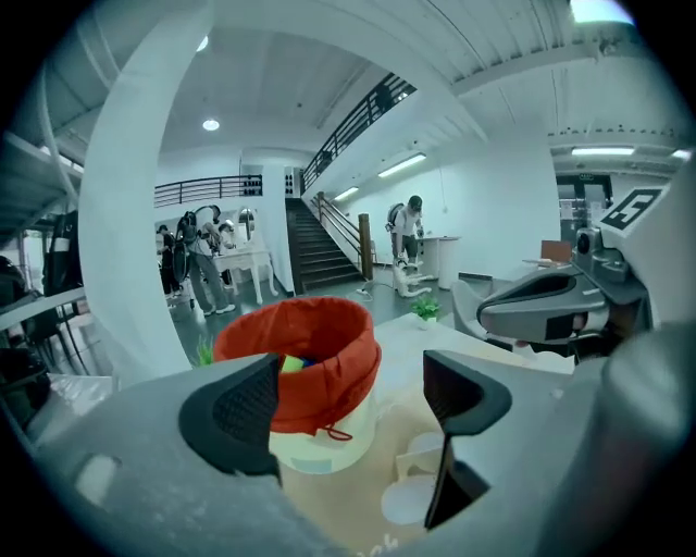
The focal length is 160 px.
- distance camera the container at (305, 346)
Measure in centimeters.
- 27 cm
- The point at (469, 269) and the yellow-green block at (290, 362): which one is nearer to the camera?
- the yellow-green block at (290, 362)
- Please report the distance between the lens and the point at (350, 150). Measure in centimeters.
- 298 cm
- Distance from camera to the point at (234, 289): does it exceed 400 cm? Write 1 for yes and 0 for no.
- 0
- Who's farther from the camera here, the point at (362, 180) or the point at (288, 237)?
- the point at (362, 180)
